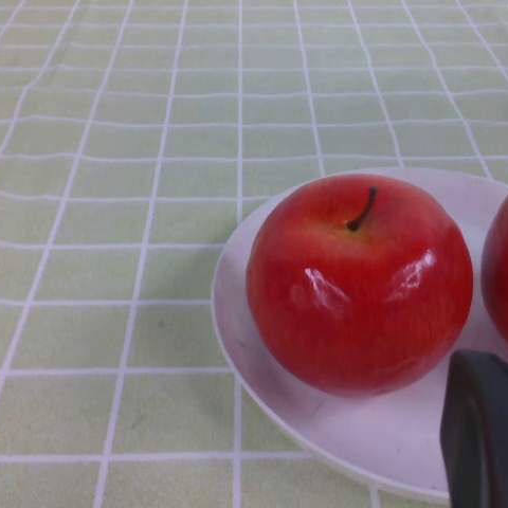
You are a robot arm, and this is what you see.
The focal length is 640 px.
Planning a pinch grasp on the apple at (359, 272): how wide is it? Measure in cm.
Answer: 7.9 cm wide.
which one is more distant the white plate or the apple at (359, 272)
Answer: It's the white plate.
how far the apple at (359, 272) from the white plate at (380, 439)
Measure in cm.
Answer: 7.2 cm or so.
